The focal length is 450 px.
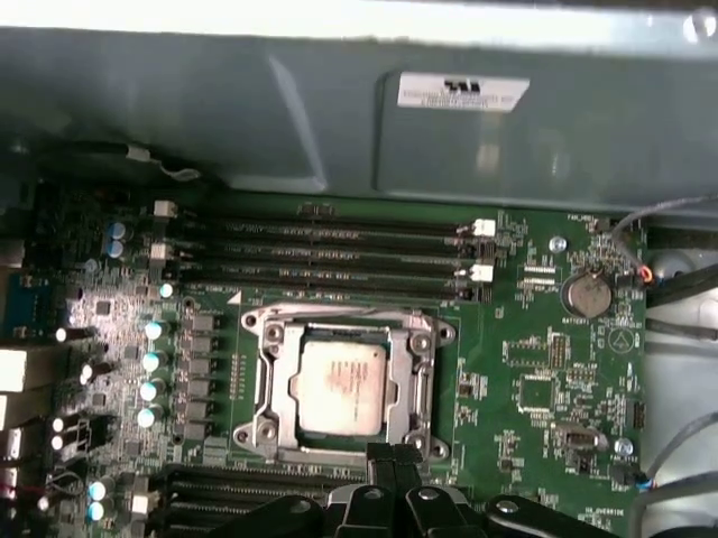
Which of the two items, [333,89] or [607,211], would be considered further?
[607,211]

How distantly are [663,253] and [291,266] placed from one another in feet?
0.632

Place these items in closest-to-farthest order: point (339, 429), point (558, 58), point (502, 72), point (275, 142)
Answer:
point (558, 58) < point (502, 72) < point (275, 142) < point (339, 429)

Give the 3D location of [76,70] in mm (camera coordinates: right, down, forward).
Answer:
(-73, -53, 114)

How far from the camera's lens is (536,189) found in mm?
192

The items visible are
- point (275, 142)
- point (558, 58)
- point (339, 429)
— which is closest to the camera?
point (558, 58)

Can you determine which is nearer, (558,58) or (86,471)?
(558,58)

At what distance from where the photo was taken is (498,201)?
210 mm

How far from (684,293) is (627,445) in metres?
0.082

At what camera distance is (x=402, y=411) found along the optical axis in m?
0.205

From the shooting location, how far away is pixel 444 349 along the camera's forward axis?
214 millimetres

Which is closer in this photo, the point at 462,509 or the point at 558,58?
the point at 558,58

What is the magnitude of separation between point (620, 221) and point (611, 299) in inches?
1.61

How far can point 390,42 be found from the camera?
7.1cm

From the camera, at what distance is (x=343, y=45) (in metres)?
0.073

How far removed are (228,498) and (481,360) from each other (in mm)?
137

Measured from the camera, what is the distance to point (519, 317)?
0.214 m

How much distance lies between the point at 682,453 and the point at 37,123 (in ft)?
1.037

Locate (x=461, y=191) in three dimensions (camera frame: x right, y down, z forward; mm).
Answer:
(47, -38, 202)

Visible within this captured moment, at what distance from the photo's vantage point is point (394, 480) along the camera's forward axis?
123mm

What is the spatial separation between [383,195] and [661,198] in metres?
0.121

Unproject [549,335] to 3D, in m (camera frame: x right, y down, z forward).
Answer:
(0.092, 0.029, 0.213)

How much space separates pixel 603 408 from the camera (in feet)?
0.690
